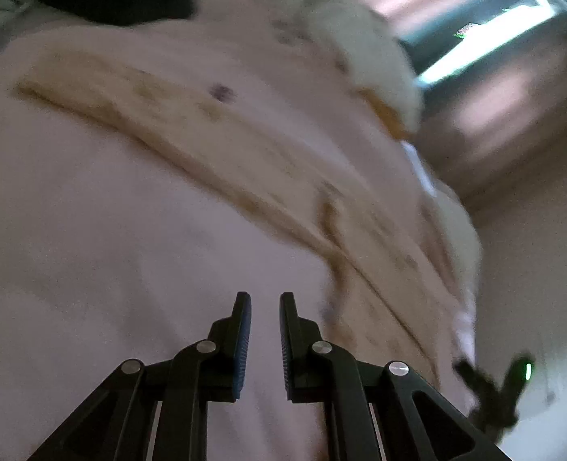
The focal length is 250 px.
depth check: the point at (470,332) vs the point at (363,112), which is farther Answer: point at (470,332)
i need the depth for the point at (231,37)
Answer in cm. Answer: 33.8
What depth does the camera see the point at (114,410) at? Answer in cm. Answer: 4.4
